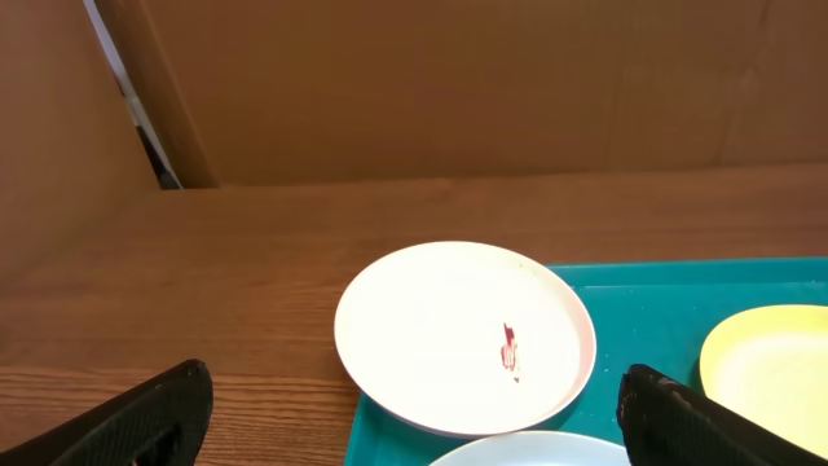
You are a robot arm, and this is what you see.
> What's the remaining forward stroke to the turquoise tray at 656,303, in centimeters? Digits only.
21.3
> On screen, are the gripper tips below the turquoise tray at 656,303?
yes
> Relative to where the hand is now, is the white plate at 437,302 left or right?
right
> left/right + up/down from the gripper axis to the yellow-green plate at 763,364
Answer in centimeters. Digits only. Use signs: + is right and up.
23.3, -12.8
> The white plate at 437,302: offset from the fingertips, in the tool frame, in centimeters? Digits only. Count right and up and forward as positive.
1.8, -12.9, 21.4
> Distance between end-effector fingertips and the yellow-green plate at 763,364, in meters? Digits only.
0.302
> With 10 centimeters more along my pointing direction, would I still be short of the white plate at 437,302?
yes
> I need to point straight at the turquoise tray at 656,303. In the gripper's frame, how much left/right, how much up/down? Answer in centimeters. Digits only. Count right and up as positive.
19.8, -13.0
